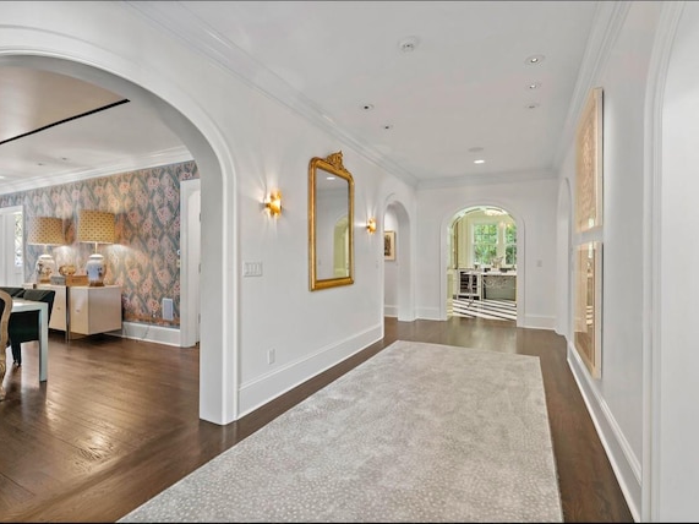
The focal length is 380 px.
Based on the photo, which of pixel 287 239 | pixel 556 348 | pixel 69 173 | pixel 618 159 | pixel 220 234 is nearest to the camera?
pixel 618 159

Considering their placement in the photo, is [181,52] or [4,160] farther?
[4,160]

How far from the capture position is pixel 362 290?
4.80 metres

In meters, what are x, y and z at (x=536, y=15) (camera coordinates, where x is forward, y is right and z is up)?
(2.20, 1.09, 1.43)

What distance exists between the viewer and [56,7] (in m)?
1.78

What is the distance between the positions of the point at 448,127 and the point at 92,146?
14.2 feet

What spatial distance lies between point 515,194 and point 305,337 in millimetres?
4650

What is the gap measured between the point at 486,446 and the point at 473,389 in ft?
3.31

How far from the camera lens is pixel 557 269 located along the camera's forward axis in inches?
234

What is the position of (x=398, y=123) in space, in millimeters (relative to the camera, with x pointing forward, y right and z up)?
(3950, 510, 1450)

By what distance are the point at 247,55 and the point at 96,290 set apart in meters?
4.15

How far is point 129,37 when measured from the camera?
2087mm

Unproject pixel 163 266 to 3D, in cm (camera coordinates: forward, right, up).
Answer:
(516, -255, -6)

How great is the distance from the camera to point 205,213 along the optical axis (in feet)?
8.81

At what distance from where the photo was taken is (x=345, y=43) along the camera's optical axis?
2.49 meters

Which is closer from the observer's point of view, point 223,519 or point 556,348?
point 223,519

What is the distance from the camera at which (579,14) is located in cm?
219

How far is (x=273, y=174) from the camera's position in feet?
10.2

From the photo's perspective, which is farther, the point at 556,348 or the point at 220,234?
the point at 556,348

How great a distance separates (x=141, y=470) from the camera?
2.05m

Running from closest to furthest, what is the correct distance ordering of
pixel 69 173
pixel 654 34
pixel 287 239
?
pixel 654 34, pixel 287 239, pixel 69 173

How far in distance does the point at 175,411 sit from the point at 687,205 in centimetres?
328

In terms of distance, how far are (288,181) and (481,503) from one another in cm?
265
